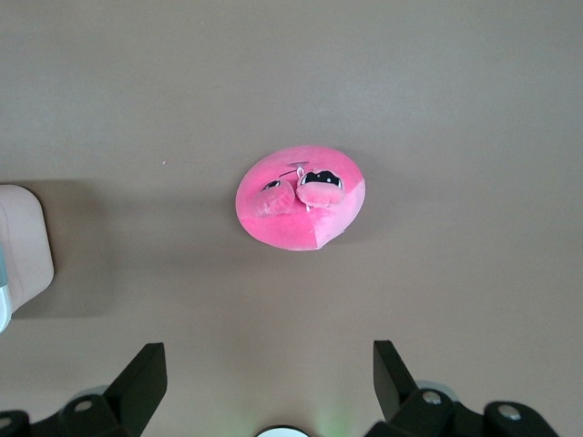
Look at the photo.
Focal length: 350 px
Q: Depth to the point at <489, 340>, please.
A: approx. 63.5cm
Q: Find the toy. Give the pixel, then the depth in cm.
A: <301, 195>, 41.7cm
